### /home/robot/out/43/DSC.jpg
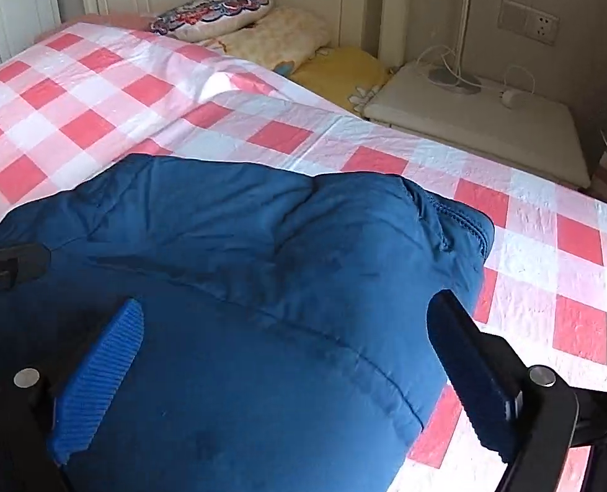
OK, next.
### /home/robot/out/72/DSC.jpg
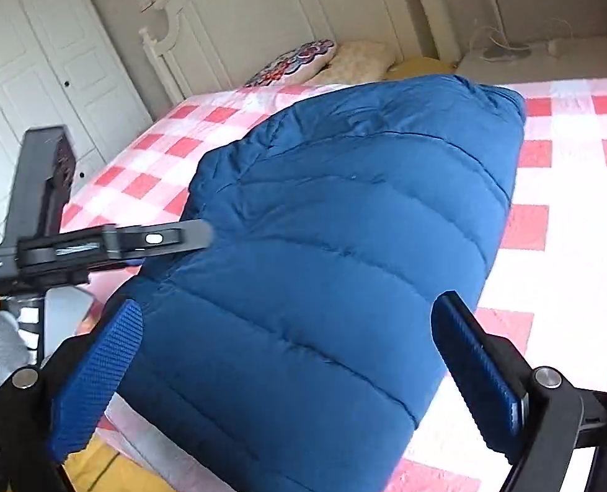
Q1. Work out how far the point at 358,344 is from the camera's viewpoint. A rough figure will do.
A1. 0.18 meters

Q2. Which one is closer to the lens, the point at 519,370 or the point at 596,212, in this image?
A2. The point at 519,370

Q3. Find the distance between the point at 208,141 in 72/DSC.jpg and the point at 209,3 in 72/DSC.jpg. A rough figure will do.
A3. 1.12 meters

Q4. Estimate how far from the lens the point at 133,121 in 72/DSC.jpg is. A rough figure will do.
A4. 2.21 meters

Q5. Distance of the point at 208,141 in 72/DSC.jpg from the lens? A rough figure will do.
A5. 0.66 meters

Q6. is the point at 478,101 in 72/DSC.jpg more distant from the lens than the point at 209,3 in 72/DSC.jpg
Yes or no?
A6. No

